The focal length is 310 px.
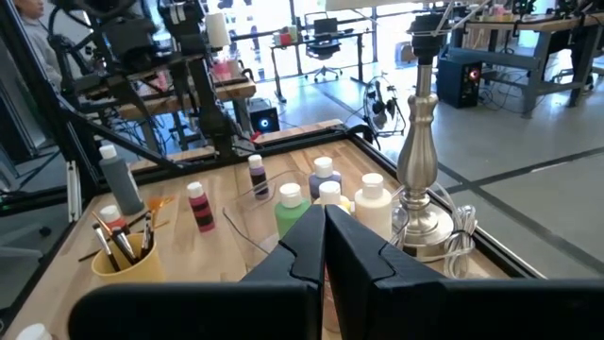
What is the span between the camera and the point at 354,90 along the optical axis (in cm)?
401.5

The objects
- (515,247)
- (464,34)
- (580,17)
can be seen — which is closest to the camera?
(515,247)

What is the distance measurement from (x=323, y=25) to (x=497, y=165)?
2443mm

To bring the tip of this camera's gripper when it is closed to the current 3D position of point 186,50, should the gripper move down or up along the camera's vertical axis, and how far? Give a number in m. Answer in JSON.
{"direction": "up", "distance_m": 0.196}

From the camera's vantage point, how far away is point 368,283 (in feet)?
0.21

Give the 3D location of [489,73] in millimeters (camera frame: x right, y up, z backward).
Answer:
(1933, 983, -3112)

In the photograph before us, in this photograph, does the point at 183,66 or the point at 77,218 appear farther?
the point at 77,218

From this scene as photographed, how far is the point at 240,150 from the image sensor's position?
886 mm

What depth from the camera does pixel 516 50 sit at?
2929 mm

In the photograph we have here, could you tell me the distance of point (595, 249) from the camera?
146.2 centimetres

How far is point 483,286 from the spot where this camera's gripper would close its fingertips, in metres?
0.07

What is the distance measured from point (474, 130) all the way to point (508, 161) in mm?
598

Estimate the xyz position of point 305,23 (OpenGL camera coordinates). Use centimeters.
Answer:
(6.3, 174.0, -364.7)

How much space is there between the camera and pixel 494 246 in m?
0.45

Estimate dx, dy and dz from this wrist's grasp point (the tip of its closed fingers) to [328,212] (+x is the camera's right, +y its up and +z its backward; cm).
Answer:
(-0.1, 0.5, 1.0)

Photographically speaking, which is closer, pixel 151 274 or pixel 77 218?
pixel 151 274

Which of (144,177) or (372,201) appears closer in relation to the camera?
(372,201)

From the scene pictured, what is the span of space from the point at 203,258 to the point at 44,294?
265 millimetres

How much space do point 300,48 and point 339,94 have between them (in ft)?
3.51

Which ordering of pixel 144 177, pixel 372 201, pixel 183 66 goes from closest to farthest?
pixel 372 201, pixel 183 66, pixel 144 177

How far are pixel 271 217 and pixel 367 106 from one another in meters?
2.15

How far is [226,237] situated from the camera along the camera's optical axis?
0.59 m

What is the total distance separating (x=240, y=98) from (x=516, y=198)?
69.62 inches

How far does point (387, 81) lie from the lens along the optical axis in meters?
2.71

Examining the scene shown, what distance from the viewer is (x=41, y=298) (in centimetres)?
50.2

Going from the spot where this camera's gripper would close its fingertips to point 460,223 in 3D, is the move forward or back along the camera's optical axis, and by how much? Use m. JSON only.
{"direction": "forward", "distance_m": 0.362}

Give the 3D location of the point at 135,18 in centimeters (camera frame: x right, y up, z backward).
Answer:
(-22.4, 20.5, -41.4)
